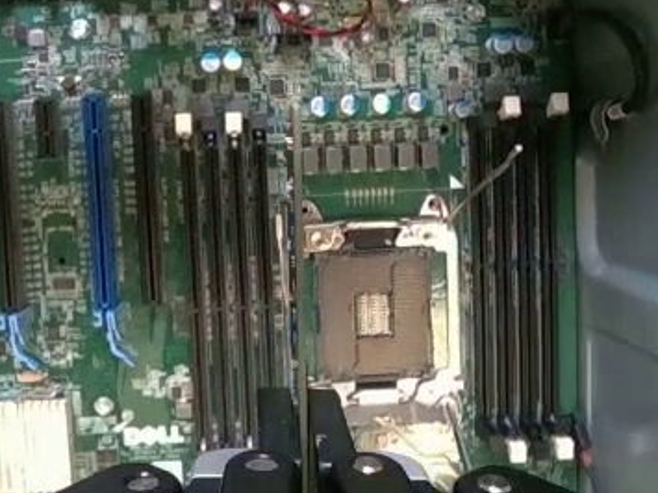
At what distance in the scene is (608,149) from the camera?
0.311 metres

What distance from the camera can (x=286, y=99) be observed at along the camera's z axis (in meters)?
0.313

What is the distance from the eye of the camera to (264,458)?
11.7cm

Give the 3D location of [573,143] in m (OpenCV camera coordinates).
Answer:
(0.106, -0.046, 0.331)

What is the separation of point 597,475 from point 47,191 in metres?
0.267

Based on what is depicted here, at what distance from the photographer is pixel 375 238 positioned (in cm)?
32.4

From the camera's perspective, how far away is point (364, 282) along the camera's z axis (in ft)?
1.068

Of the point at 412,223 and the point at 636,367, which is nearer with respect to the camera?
the point at 636,367

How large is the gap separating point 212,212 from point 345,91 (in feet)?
0.255

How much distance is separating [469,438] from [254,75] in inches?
7.39

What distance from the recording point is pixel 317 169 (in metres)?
0.315

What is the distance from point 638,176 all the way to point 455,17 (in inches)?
3.94

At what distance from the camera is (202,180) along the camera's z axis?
0.312 meters

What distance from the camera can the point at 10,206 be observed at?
29.5 centimetres

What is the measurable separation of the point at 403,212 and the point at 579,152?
0.265 feet

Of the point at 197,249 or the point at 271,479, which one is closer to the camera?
the point at 271,479

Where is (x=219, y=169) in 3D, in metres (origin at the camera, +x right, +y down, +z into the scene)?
(-0.047, -0.033, 0.308)

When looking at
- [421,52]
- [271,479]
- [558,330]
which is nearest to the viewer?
[271,479]

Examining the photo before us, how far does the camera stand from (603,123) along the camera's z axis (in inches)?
12.14

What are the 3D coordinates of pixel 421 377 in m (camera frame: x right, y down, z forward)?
(0.040, 0.057, 0.334)

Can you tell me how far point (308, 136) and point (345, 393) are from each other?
11.5 centimetres

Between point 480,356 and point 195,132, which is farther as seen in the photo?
point 480,356

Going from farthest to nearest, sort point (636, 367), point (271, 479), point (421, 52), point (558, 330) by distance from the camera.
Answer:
point (558, 330), point (421, 52), point (636, 367), point (271, 479)
